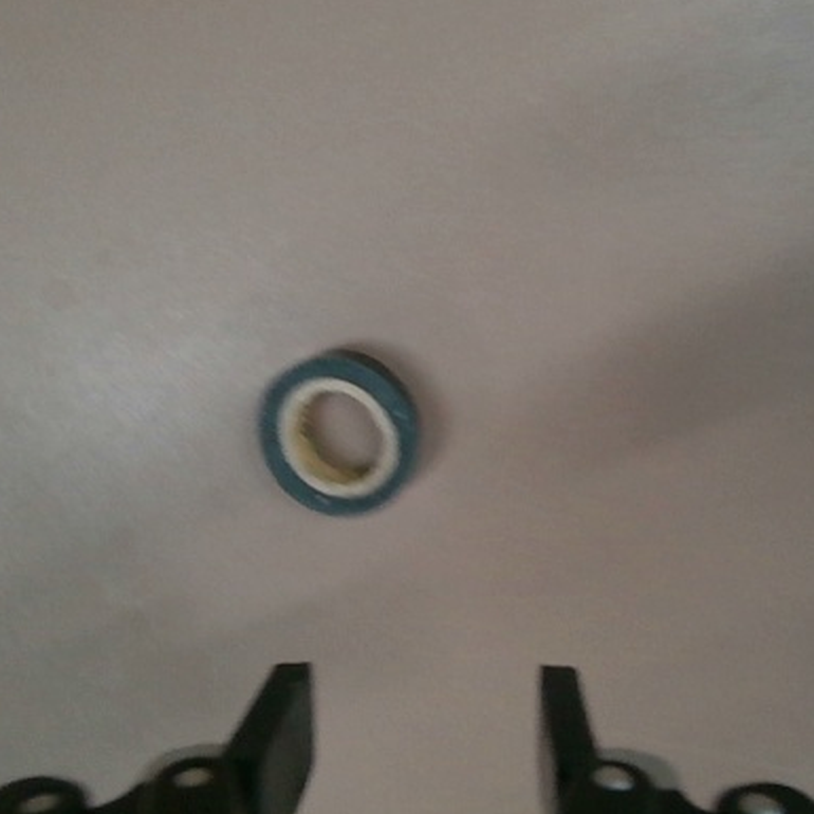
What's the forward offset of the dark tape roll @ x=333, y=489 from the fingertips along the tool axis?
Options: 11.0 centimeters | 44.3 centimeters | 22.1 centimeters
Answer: 11.0 centimeters
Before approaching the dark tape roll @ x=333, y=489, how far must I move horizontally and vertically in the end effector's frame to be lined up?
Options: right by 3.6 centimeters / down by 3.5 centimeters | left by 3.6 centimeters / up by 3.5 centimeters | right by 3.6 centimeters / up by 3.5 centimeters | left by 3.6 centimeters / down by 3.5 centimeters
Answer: left by 3.6 centimeters / up by 3.5 centimeters
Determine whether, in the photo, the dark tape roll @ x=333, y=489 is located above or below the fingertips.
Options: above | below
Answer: above
